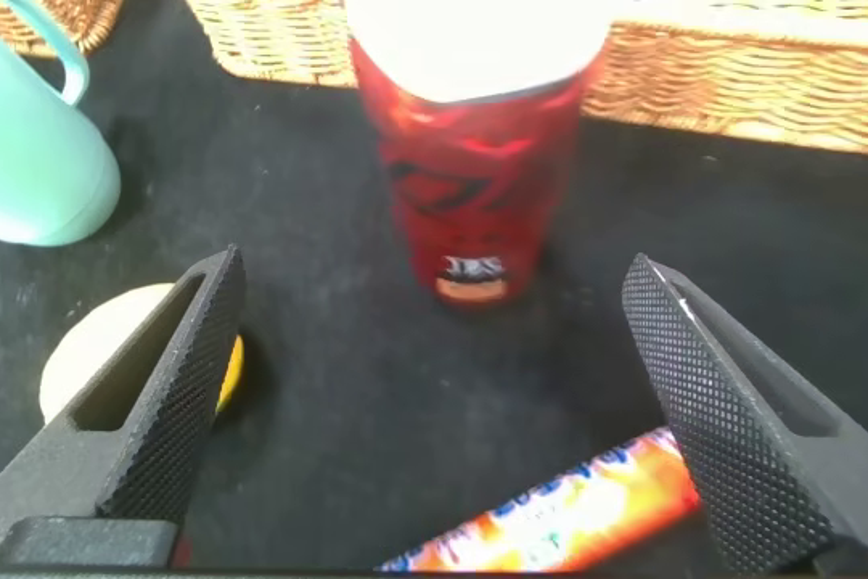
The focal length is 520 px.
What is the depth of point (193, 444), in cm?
9.4
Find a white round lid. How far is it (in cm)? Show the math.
Pixel: (457, 49)
Endpoints: (365, 51), (598, 51)
Apparent size = 598 - 365 = 233 px
Real size ≈ 4.7 cm
Depth = focal length × real size / apparent size = 520 × 4.7 / 233 = 10.5 cm
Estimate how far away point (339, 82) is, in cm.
27.3
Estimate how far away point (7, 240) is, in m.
0.249
